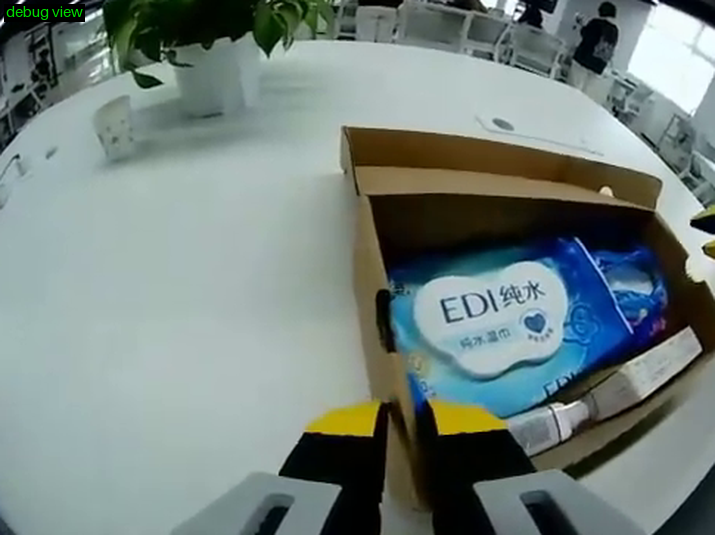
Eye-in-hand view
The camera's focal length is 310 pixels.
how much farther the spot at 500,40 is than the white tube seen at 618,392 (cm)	179.0
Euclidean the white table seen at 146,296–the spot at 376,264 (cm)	20.8
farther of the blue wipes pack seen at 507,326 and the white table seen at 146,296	white table
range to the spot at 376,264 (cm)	14.3
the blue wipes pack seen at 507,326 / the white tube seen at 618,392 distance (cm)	9.0
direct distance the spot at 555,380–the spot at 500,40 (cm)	286.9
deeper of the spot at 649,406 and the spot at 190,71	spot at 190,71
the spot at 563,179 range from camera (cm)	33.1
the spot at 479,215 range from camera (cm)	18.8
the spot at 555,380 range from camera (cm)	15.5
